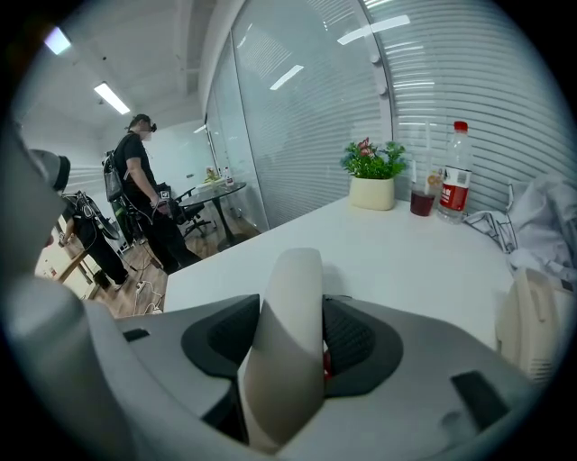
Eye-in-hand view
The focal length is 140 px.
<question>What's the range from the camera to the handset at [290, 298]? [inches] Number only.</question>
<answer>4.2</answer>
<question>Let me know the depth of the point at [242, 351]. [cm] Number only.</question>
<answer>7.8</answer>
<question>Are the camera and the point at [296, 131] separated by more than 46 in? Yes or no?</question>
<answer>No.</answer>
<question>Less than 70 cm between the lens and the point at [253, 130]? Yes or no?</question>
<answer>No.</answer>
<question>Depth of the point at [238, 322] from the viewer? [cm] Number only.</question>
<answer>7.6</answer>
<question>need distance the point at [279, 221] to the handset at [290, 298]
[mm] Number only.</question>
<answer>1120</answer>
